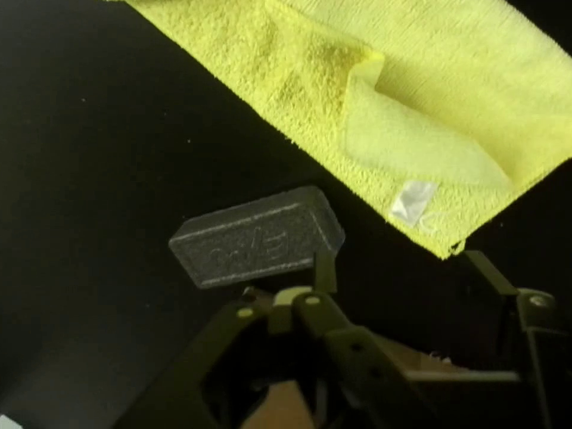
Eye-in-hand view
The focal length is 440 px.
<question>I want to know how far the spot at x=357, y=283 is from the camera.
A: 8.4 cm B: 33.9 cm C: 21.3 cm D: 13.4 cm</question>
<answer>B</answer>
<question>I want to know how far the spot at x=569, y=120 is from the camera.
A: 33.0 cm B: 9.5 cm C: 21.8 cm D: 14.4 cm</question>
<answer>C</answer>
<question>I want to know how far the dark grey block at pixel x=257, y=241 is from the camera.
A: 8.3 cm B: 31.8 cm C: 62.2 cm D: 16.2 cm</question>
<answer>B</answer>
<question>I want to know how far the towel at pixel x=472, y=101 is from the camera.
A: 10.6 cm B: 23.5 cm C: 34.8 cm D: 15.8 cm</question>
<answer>B</answer>
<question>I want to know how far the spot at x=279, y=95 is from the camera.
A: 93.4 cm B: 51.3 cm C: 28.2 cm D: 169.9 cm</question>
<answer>C</answer>
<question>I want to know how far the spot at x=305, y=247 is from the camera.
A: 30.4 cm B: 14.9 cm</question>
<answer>A</answer>
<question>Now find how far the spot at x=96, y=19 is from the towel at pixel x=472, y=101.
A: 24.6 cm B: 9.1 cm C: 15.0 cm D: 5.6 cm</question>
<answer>A</answer>
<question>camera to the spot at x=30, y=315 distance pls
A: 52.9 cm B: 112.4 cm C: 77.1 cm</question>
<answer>A</answer>
